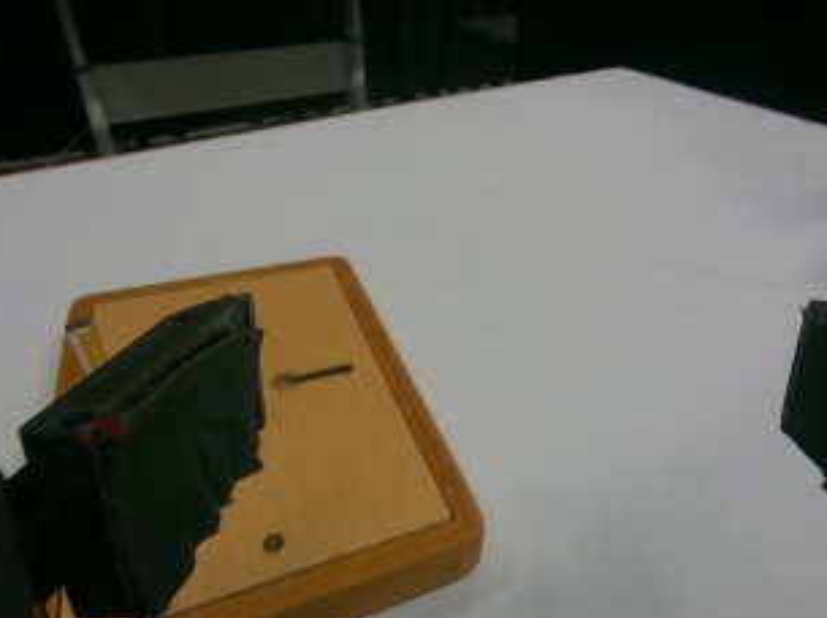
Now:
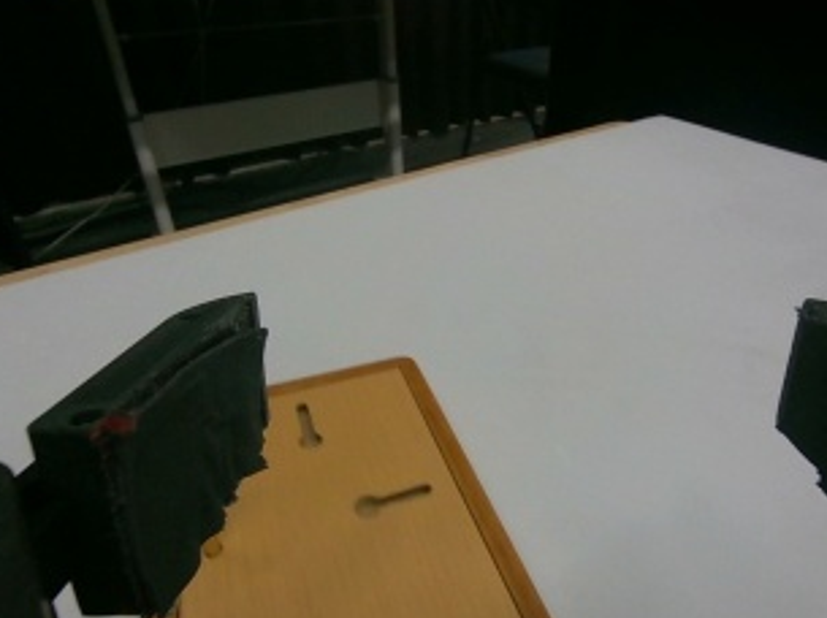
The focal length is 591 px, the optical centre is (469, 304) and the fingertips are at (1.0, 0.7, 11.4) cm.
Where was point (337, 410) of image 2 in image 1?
[263, 300]
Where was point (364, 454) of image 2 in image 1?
[286, 337]
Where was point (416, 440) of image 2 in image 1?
[341, 326]
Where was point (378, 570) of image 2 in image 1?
[290, 437]
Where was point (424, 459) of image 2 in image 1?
[348, 342]
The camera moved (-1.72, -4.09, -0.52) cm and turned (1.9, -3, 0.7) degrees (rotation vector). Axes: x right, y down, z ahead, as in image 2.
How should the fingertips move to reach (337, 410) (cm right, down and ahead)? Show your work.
In image 1: (263, 300)
Lens distortion: small
Corrected for the turn = (263, 300) rotated by (-1.9, 3, -0.7) degrees = (297, 322)
Parallax in y = 322 − 410 = -88 px
Pixels from centre = 322 − 304 = 18 px
Depth = (focal length × move down − pixels from centre × move ahead) ÷ parallax = (591 × (-4.09) − 18 × (-0.52)) ÷ (-88) = (-2417.19 − (-9.36)) ÷ (-88) = -2407.83 ÷ (-88) = 27.4 cm
Right of the camera = (x − centre x) × depth ÷ focal length = (337 − 469) × 27.4 ÷ 591 = -6.1 cm
Down from the camera = (y − centre y) × depth ÷ focal length = (410 − 304) × 27.4 ÷ 591 = 4.9 cm
From the fingertips = (right, down, depth) − fingertips = (-6.1, 4.9, 27.4) − (1.0, 0.7, 11.4) = (-7.1, 4.2, 16.0) cm
If I closed now, would that point be between the fingertips? no
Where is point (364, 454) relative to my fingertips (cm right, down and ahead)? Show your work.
In image 1: (286, 337)
Lens distortion: small
Corrected for the turn = (286, 337) rotated by (-1.9, 3, -0.7) degrees = (320, 358)
Parallax in y = 358 − 454 = -96 px
Pixels from centre = 358 − 304 = 54 px
Depth = (focal length × move down − pixels from centre × move ahead) ÷ parallax = (591 × (-4.09) − 54 × (-0.52)) ÷ (-96) = (-2417.19 − (-28.08)) ÷ (-96) = -2389.11 ÷ (-96) = 24.9 cm
Right of the camera = (x − centre x) × depth ÷ focal length = (364 − 469) × 24.9 ÷ 591 = -4.4 cm
Down from the camera = (y − centre y) × depth ÷ focal length = (454 − 304) × 24.9 ÷ 591 = 6.3 cm
From the fingertips = (right, down, depth) − fingertips = (-4.4, 6.3, 24.9) − (1.0, 0.7, 11.4) = (-5.4, 5.6, 13.5) cm
If I closed now, would that point be between the fingertips? no
